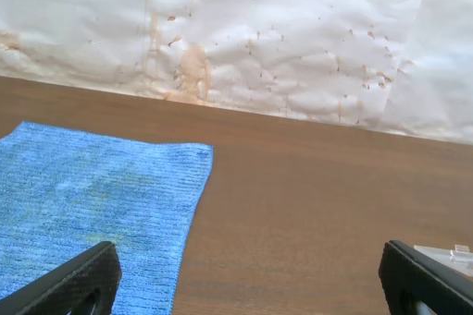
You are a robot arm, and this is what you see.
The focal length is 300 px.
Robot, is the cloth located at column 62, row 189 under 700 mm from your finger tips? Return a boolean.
true
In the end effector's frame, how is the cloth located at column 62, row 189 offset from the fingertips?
218 mm to the left, 118 mm down, 198 mm forward
